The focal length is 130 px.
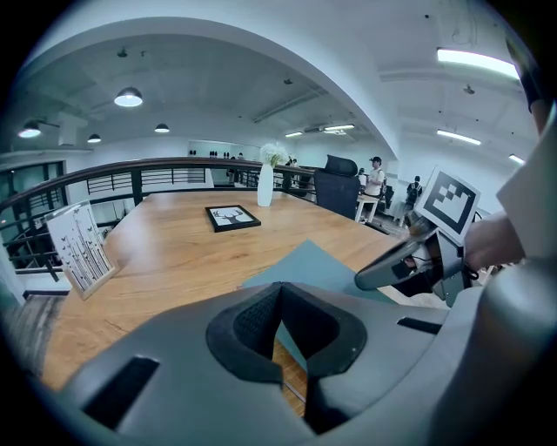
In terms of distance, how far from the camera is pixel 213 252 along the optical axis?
272mm

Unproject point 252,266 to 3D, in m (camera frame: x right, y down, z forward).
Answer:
(-0.052, 0.092, 0.255)

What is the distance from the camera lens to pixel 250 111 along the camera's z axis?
14.715 feet

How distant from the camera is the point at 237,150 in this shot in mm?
5761

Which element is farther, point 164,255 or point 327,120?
point 327,120

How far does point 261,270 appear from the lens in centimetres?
24.7

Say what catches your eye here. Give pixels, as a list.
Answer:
- notebook (322, 266)

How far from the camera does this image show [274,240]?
14.21 inches

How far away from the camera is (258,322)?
0.073 metres

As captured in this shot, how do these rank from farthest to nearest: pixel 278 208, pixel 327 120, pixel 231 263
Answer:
pixel 327 120
pixel 278 208
pixel 231 263

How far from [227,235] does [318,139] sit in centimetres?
667.7

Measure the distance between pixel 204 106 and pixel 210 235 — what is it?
20.215ft

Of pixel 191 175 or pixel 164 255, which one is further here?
pixel 191 175

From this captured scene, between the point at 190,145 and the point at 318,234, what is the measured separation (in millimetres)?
6856

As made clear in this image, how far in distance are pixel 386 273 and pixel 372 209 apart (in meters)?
2.995

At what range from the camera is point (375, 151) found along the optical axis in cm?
394.7

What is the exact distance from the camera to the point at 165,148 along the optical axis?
3945 millimetres

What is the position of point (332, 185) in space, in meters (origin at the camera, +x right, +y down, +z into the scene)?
(0.472, -0.301, 1.075)
